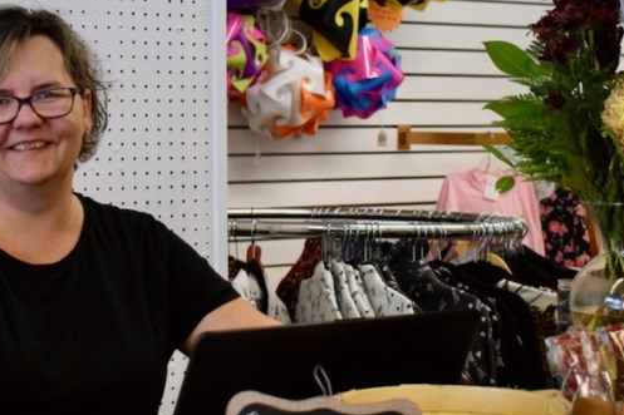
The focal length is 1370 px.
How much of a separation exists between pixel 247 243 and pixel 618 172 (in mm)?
3010

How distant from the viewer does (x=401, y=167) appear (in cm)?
544

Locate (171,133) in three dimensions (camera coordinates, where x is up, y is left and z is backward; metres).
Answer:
(0.17, 0.32, -3.13)

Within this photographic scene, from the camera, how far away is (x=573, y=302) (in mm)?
1813

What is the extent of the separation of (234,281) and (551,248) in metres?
2.15

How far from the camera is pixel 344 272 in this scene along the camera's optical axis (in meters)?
3.28

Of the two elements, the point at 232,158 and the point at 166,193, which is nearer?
the point at 166,193

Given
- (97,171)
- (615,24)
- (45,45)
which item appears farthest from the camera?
(97,171)

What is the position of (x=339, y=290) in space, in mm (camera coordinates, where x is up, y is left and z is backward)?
(-196, -65, -3256)

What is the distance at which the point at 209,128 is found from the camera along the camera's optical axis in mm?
3183

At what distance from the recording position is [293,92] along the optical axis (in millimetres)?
4472

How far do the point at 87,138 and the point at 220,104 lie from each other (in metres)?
0.71

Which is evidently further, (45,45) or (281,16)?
(281,16)

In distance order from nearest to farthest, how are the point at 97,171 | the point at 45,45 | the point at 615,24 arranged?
the point at 615,24
the point at 45,45
the point at 97,171

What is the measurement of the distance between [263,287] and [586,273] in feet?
5.43

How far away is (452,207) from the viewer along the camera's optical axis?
5.22 metres

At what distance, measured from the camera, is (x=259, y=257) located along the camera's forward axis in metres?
3.49

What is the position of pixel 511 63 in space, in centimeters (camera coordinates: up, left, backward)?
(19, -26, -179)

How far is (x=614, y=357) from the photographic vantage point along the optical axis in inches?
65.6

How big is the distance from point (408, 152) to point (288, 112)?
1088mm

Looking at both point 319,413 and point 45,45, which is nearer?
point 319,413

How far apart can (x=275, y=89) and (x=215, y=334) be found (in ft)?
9.78

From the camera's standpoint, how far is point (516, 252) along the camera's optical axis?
3653mm
